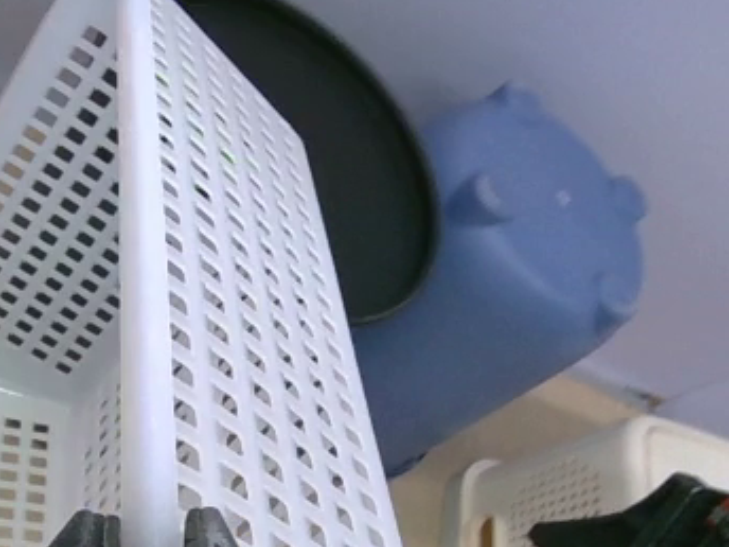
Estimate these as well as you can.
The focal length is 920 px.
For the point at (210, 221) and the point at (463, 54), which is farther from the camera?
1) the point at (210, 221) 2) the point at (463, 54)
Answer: 2
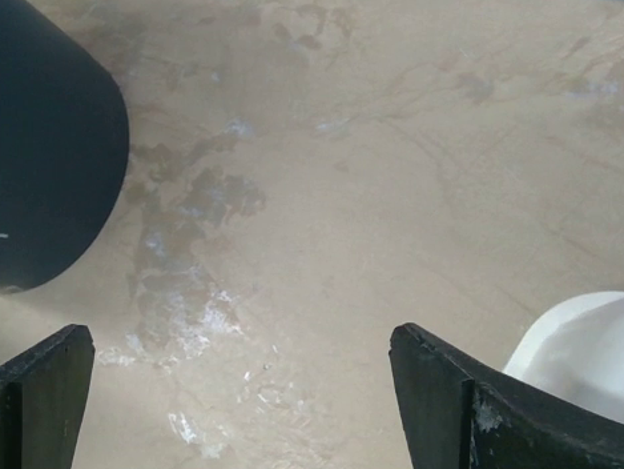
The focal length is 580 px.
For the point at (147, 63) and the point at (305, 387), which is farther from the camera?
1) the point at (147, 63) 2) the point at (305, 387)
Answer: 1
